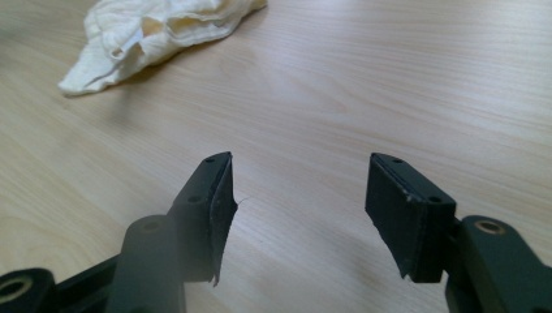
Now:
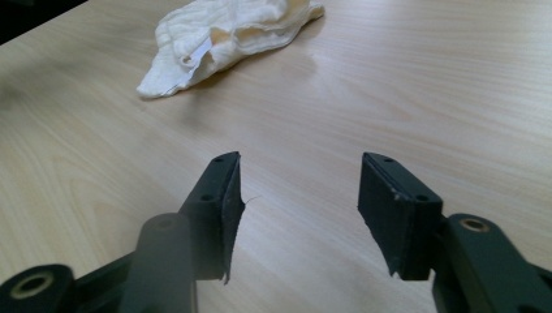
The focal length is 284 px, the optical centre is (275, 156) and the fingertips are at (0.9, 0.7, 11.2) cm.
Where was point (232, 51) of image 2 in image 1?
[165, 43]
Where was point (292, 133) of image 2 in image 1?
[226, 129]
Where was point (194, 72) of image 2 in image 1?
[123, 65]
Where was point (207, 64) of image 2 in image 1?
[138, 57]
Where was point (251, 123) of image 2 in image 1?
[184, 119]
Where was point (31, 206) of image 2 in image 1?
out of view
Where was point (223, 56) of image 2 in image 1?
[155, 48]
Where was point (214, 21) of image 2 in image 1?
[148, 11]
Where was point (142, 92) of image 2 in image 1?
[65, 89]
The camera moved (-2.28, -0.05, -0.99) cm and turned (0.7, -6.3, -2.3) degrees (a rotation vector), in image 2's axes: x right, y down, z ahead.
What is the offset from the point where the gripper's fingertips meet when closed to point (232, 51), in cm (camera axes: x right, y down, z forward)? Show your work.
In image 1: (165, 43)
Lens distortion: small
With the camera's turn undone = (165, 43) rotated by (-0.7, 6.3, 2.3) degrees = (204, 47)
Parallax in x = 204 − 232 = -28 px
Pixels from centre = 204 − 275 = -71 px
Depth = (focal length × move right − pixels from centre × move ahead) / parallax = (284 × (-2.28) − (-71) × (-0.99)) / (-28) = (-647.52 − 70.29) / (-28) = -717.81 / (-28) = 25.6 cm
Right of the camera = (x − centre x) × depth / focal length = (232 − 275) × 25.6 / 284 = -3.9 cm
Down from the camera = (y − centre y) × depth / focal length = (51 − 156) × 25.6 / 284 = -9.5 cm
Offset = (right, down, depth) − fingertips = (-3.9, -9.5, 25.6) − (0.9, 0.7, 11.2) = (-4.8, -10.2, 14.4) cm
Between the fingers? no
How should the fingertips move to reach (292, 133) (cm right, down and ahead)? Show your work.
In image 1: (226, 129)
Lens distortion: small
With the camera's turn undone = (226, 129) rotated by (-0.7, 6.3, 2.3) degrees = (259, 132)
Parallax in x = 259 − 292 = -33 px
Pixels from centre = 259 − 275 = -16 px
Depth = (focal length × move right − pixels from centre × move ahead) / parallax = (284 × (-2.28) − (-16) × (-0.99)) / (-33) = (-647.52 − 15.84) / (-33) = -663.36 / (-33) = 20.1 cm
Right of the camera = (x − centre x) × depth / focal length = (292 − 275) × 20.1 / 284 = 1.2 cm
Down from the camera = (y − centre y) × depth / focal length = (133 − 156) × 20.1 / 284 = -1.6 cm
Offset = (right, down, depth) − fingertips = (1.2, -1.6, 20.1) − (0.9, 0.7, 11.2) = (0.3, -2.3, 8.9) cm
Between the fingers? no
